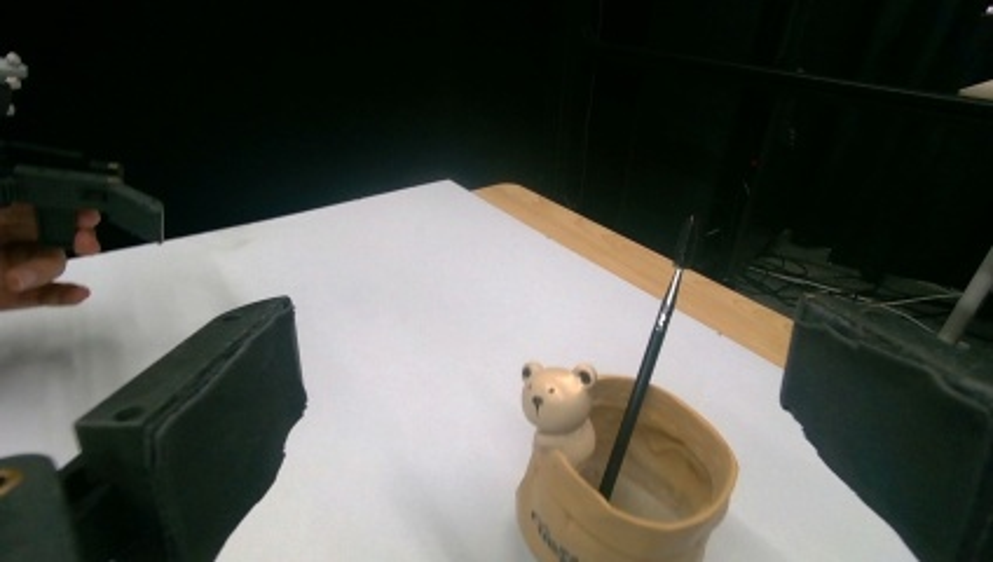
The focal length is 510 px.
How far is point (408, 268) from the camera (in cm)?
46.8
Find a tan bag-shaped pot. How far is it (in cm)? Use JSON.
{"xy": [556, 502], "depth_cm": 20.1}
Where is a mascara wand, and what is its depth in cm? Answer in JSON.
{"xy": [614, 460], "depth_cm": 18.9}
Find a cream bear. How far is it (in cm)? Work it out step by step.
Location: (556, 403)
Edge pixels: (557, 447), (559, 368)
Span in the image = sqrt((559 - 557)^2 + (447 - 368)^2) = 79 px
Actual span: about 3.1 cm
Distance from the camera = focal length * actual span / span in the image = 510 * 3.1 / 79 = 20.0 cm
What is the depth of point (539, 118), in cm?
128.1
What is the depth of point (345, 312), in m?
0.407
